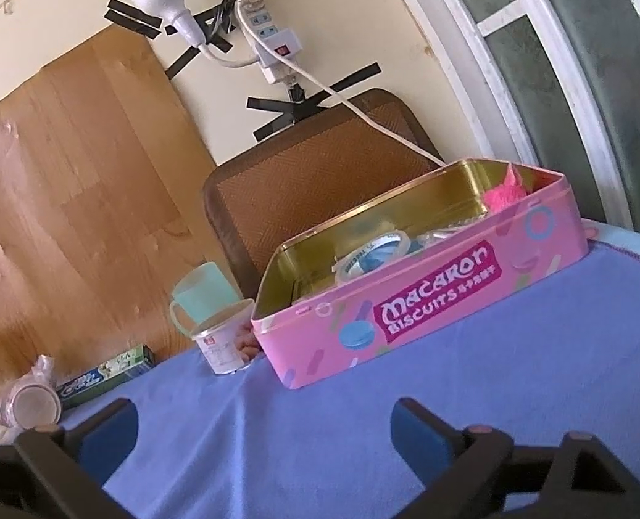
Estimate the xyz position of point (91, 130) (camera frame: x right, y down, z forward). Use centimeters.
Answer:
(-36.2, -21.7, 66.3)

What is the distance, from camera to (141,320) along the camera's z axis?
730mm

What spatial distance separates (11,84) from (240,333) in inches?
24.27

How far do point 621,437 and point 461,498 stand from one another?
174 mm

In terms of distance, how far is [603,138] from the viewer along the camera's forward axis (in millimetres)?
431

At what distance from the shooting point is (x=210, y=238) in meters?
0.72

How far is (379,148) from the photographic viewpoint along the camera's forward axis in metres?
0.70

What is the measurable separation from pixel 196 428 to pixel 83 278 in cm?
45.1

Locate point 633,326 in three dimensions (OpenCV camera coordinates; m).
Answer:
(0.203, 0.038, 0.244)

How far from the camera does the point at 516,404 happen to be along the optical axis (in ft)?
0.80

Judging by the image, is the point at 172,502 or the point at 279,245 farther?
the point at 279,245

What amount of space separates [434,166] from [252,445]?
1.776 feet

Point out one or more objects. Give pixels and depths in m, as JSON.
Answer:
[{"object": "tin", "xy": [424, 313], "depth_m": 0.361}, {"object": "jar", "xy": [31, 405], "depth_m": 0.587}]

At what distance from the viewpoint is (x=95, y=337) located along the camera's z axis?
0.73m

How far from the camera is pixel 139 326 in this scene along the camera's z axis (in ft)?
2.40

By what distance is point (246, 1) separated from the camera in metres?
0.61

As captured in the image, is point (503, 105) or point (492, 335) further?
point (503, 105)

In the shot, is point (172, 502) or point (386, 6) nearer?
point (172, 502)
